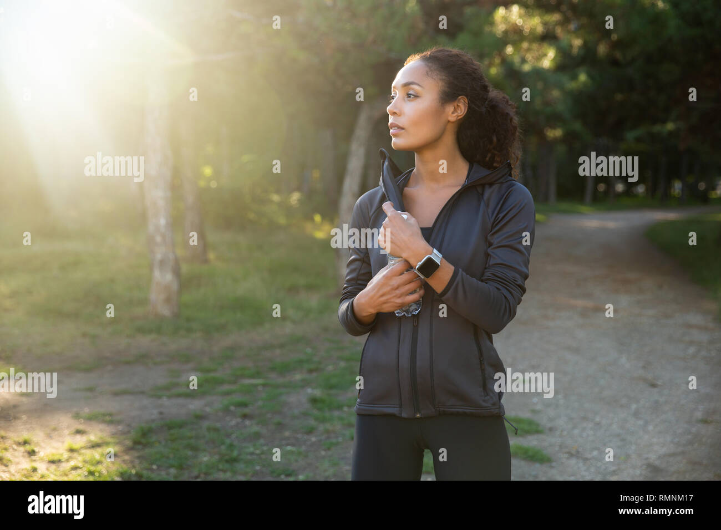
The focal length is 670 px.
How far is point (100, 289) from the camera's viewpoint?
13.5 m

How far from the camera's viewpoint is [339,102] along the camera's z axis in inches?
623

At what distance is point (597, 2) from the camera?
45.1ft

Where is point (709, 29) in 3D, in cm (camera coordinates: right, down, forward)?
(734, -497, 1415)

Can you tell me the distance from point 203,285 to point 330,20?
6296mm

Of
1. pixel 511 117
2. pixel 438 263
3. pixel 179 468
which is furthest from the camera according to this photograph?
pixel 179 468

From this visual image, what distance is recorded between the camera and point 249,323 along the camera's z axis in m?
11.7

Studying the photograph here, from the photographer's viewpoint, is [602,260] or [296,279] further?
[602,260]

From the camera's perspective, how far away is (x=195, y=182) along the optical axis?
58.2ft

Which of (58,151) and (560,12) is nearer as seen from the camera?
(560,12)

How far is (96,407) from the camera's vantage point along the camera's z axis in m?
7.20

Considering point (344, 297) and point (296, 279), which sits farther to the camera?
point (296, 279)

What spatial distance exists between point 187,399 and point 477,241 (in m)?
6.04

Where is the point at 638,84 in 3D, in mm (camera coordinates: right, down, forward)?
(7487, -4860, 18094)

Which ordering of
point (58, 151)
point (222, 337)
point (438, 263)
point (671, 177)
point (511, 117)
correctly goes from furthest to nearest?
1. point (671, 177)
2. point (58, 151)
3. point (222, 337)
4. point (511, 117)
5. point (438, 263)

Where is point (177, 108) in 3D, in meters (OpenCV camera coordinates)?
(-4.74, -4.05, 17.39)

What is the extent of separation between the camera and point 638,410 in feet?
24.8

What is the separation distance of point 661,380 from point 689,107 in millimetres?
10699

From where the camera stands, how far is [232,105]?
18.5 metres

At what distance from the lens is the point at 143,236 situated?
20.6 metres

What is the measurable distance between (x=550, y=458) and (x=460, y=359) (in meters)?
4.28

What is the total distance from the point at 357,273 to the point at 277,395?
5643 millimetres

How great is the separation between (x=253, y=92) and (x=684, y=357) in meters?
11.6
